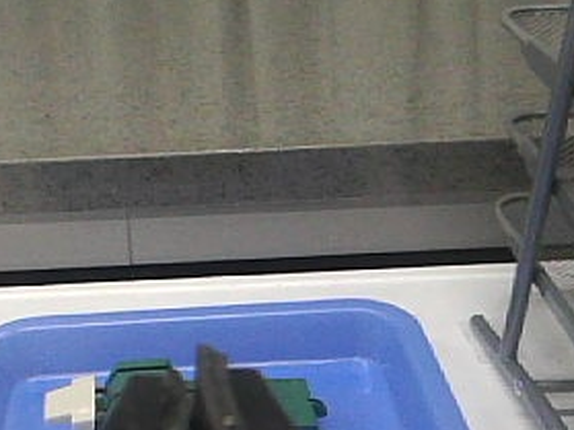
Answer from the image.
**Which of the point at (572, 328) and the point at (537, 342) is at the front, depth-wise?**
the point at (572, 328)

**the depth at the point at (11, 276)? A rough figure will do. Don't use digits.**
seven hundred five millimetres

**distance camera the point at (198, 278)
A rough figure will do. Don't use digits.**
seven hundred eleven millimetres

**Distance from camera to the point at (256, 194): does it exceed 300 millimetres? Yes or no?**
yes

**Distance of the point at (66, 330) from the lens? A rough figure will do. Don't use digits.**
five hundred ninety millimetres

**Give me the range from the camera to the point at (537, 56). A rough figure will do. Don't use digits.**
five hundred forty-three millimetres

